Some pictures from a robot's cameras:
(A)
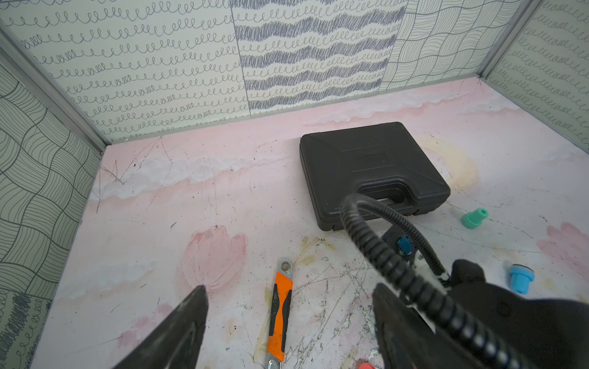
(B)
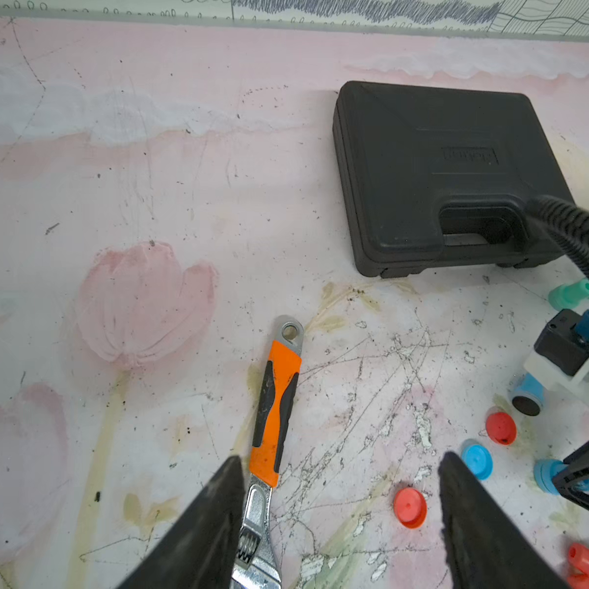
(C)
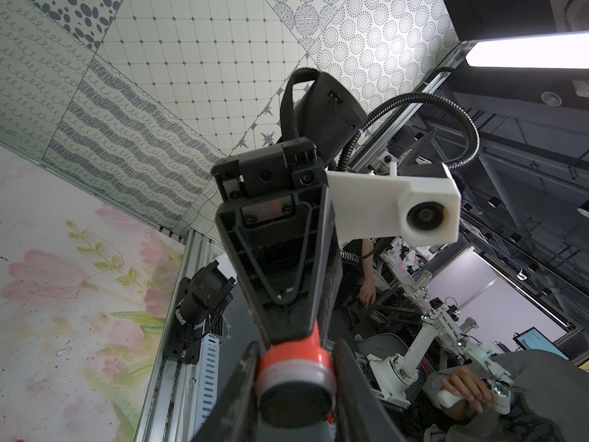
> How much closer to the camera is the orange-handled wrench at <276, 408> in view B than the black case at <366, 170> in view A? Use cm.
11.3 cm.
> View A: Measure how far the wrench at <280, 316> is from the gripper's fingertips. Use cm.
Around 23.7 cm.
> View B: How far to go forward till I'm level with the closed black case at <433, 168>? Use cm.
Around 26.5 cm.
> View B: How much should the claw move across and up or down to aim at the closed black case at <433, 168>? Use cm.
Right by 8.7 cm, up by 4.0 cm.
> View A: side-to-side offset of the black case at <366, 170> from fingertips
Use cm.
Right by 13.9 cm.
